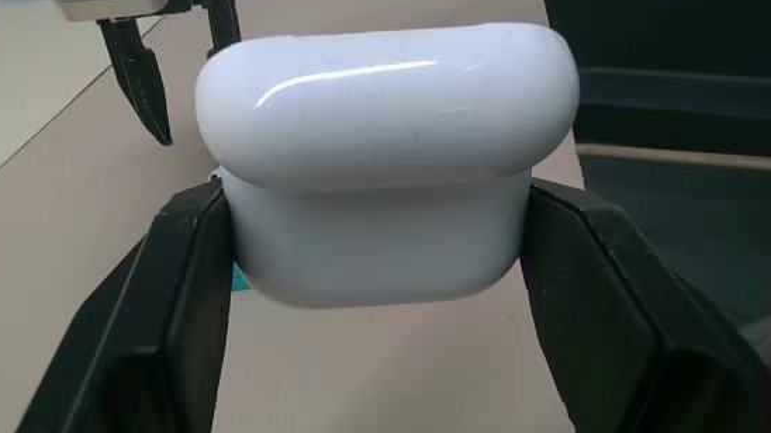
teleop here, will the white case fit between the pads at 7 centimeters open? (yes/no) yes
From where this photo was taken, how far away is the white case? About 7.1 centimeters.
